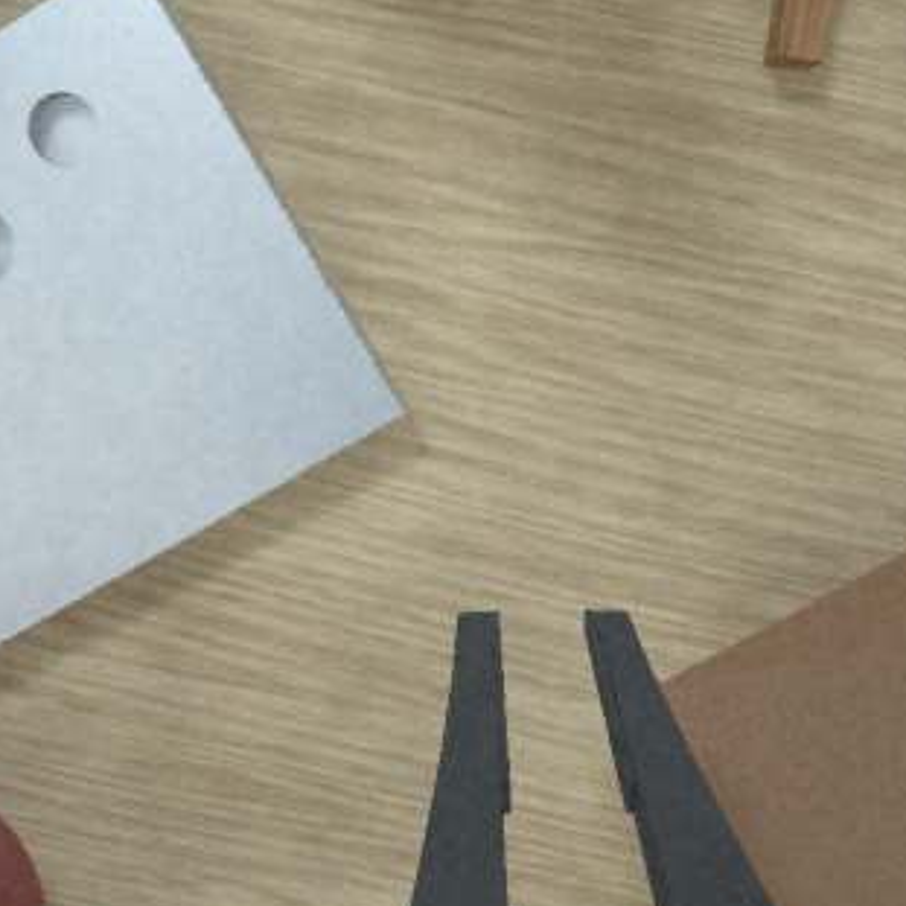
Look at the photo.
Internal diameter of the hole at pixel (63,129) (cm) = 1.5
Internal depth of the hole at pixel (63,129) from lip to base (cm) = 0.5
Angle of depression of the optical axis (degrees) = 79
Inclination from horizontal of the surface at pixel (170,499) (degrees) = 0
